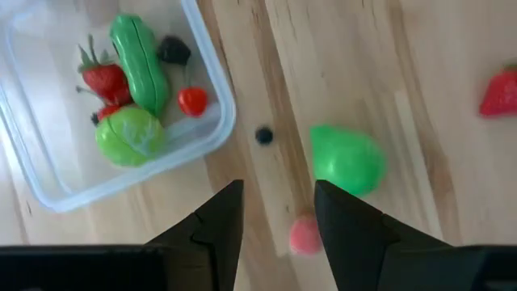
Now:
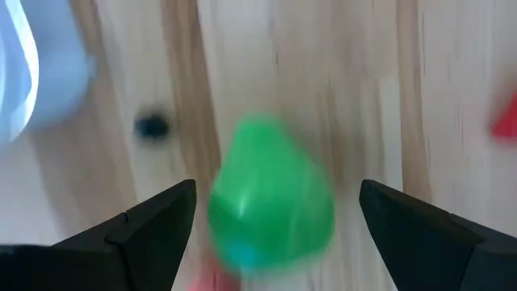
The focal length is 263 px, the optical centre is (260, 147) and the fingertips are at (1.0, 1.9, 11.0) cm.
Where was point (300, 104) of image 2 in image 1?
[345, 113]
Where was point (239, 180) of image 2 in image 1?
[325, 155]
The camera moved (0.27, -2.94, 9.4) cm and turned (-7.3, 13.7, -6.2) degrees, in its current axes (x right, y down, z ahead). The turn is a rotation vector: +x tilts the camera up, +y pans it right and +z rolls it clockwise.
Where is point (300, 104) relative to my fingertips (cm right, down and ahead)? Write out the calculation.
In image 1: (345, 113)
Lens distortion: small, but the shift is too small to rely on once the turn is undone
Depth by eye ~ 12.3 cm
Right of the camera = (x - centre x) * depth / focal length = (300 - 260) * 12.3 / 263 = 1.9 cm
Down from the camera = (y - centre y) * depth / focal length = (104 - 147) * 12.3 / 263 = -2.0 cm
From the fingertips = (right, down, depth) - fingertips = (1.9, -2.0, 12.3) - (1.0, 1.9, 11.0) = (0.9, -3.9, 1.3) cm
Is that point where the fingertips would close? no
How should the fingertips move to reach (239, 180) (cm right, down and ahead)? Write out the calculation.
In image 1: (325, 155)
Lens distortion: small
Without the rotation = (325, 155) rotated by (7.3, -13.7, 6.2) degrees = (262, 125)
Parallax in y = 125 - 180 = -55 px
Pixels from centre = 125 - 147 = -22 px
Depth = (focal length * move down - pixels from centre * move ahead) / parallax = (263 * (-2.94) - (-22) * 9.4) / (-55) = (-773.22 - (-206.8)) / (-55) = -566.42 / (-55) = 10.3 cm
Right of the camera = (x - centre x) * depth / focal length = (239 - 260) * 10.3 / 263 = -0.8 cm
Down from the camera = (y - centre y) * depth / focal length = (180 - 147) * 10.3 / 263 = 1.3 cm
From the fingertips = (right, down, depth) - fingertips = (-0.8, 1.3, 10.3) - (1.0, 1.9, 11.0) = (-1.8, -0.6, -0.7) cm
Is that point where the fingertips would close? yes
